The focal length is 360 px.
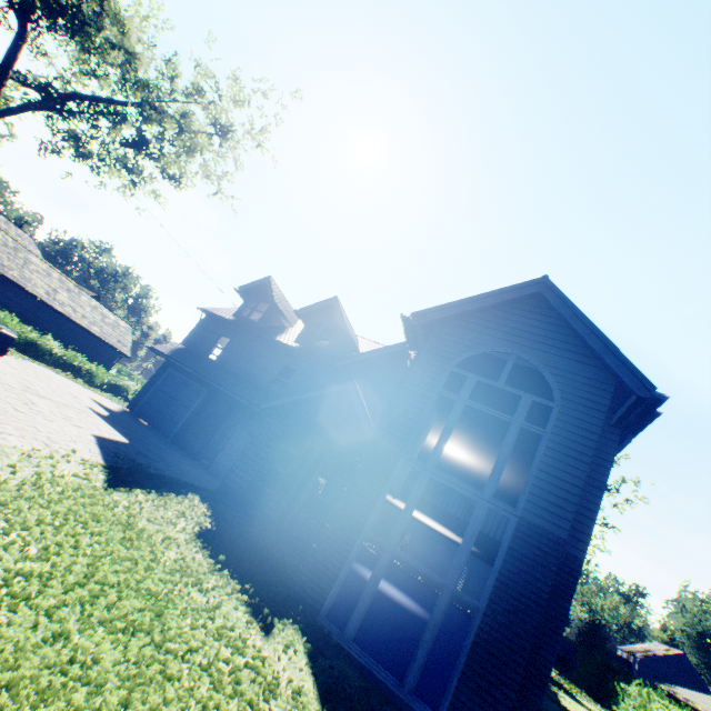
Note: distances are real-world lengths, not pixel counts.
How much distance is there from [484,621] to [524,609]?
0.71 m

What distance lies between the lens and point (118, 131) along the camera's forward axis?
18312 mm

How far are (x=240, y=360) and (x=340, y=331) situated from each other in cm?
560

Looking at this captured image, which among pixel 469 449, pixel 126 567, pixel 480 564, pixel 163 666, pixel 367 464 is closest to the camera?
pixel 163 666

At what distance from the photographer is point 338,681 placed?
5.40m

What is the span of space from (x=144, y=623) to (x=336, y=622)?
4.03 m

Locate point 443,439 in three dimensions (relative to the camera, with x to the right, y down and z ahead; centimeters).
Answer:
(195, 185, 786)

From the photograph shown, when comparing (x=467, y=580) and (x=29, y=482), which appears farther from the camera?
(x=467, y=580)

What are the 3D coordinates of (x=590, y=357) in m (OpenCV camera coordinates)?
(5.25, 0.04, 7.94)

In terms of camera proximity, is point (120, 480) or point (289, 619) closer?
point (289, 619)

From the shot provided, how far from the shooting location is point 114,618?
432 centimetres

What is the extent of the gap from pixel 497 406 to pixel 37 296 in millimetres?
29335

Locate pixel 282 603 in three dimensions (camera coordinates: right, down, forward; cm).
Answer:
(-136, 462, 662)

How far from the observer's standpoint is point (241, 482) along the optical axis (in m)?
12.6

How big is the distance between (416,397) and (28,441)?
8624mm

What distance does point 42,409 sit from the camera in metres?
10.2

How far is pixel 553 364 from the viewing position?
26.5ft

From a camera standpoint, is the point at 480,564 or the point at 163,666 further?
the point at 480,564

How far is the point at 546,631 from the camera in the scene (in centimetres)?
666

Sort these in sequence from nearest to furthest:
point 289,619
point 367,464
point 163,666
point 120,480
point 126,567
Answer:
point 163,666
point 126,567
point 289,619
point 367,464
point 120,480

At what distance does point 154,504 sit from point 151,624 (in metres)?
4.00

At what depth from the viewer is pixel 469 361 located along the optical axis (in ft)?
31.3

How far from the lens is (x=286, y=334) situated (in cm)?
2006
